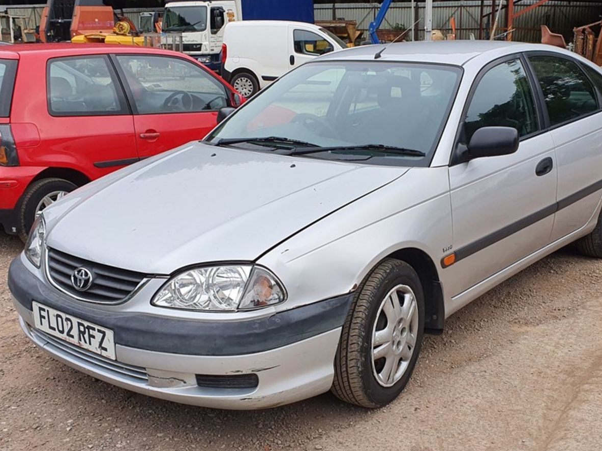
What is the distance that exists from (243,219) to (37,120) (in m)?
3.13

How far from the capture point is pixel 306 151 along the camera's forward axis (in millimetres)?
3970

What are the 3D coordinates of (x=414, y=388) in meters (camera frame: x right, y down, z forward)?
(0.55, 0.79, 3.63)

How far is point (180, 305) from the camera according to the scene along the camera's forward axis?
3.00 m

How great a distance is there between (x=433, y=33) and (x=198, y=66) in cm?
1886

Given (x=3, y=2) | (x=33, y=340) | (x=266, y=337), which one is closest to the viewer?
(x=266, y=337)

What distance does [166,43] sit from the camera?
854 inches

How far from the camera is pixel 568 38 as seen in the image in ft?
96.2

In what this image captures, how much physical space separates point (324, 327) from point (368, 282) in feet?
1.03

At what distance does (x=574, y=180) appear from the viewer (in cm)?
464

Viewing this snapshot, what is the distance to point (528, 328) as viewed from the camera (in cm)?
427

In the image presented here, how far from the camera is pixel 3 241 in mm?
6356

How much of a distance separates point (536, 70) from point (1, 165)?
3764 mm

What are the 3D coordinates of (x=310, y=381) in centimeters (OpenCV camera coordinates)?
(4, 64, 309)

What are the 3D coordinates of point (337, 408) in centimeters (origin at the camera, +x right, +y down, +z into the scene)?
(17, 84, 346)

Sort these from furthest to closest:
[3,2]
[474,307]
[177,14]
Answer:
[3,2]
[177,14]
[474,307]

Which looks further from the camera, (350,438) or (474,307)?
(474,307)

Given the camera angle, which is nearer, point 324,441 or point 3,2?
point 324,441

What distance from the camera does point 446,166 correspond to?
3669 mm

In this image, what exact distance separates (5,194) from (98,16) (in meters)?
17.7

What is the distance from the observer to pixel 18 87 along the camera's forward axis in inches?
225

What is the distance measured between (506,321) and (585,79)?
1.90 meters
